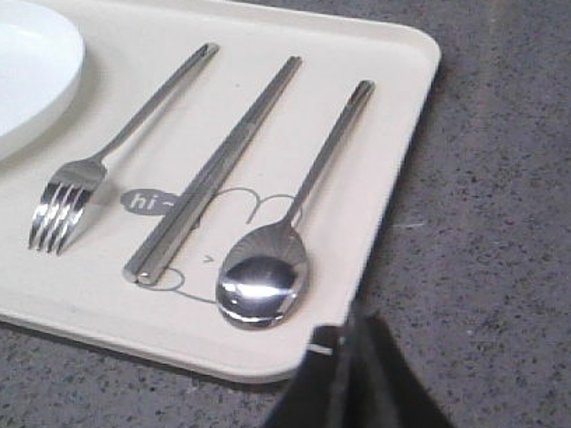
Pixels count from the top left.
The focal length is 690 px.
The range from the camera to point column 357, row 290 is 29.2 cm.
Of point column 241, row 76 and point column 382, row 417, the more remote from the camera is point column 241, row 76.
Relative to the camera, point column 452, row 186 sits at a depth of 33.6 cm.
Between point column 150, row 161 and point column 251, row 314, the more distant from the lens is point column 150, row 161.
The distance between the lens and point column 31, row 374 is 27.5 cm.
